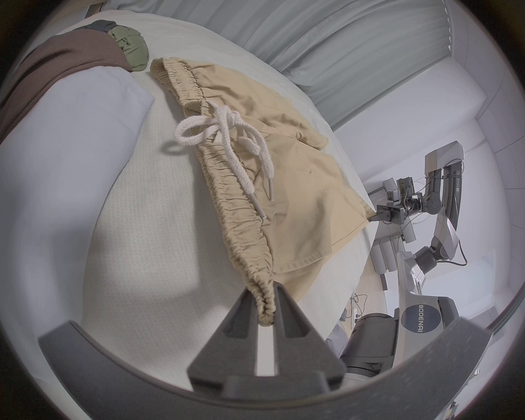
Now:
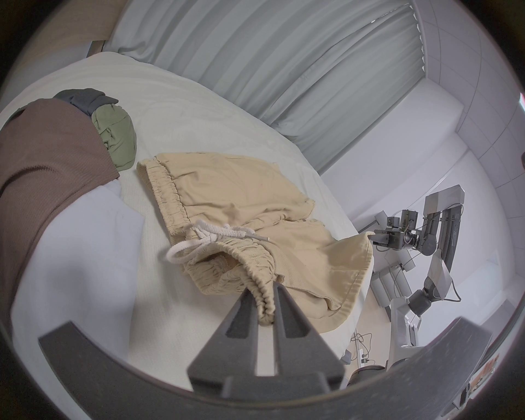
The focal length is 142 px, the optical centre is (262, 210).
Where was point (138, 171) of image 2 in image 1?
[152, 71]
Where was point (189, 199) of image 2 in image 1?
[206, 81]
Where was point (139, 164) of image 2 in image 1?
[153, 61]
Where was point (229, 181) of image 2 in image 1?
[245, 84]
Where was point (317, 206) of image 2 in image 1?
[329, 148]
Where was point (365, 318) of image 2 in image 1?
[362, 280]
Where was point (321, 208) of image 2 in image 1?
[334, 151]
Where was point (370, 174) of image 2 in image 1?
[383, 138]
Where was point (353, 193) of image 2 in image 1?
[364, 155]
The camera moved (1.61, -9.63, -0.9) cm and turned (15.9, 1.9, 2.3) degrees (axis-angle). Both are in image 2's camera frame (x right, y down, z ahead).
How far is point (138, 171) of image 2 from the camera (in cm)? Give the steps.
In image 1: (152, 71)
Lens distortion: too large to triangulate
Estimated depth ≈ 16.1 cm
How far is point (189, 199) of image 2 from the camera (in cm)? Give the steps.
In image 1: (206, 81)
Lens distortion: too large to triangulate
Estimated depth ≈ 16.8 cm
